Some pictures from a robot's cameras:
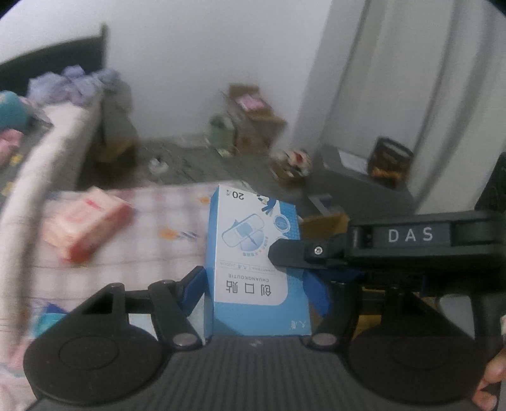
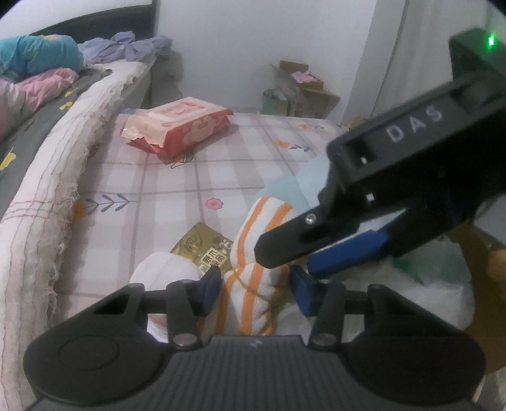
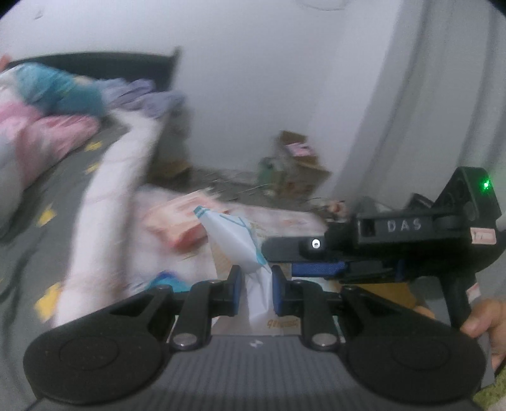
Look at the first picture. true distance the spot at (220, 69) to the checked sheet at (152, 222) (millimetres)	1573
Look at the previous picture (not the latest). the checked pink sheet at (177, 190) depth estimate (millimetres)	296
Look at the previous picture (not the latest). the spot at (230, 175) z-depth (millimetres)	338
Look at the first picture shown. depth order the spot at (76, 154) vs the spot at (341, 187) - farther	spot at (341, 187)
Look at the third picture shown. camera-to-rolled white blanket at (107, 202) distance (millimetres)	421
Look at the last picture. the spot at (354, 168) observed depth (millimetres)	1700
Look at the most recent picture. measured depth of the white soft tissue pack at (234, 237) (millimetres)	155
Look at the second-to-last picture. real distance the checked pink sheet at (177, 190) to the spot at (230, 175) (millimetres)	81
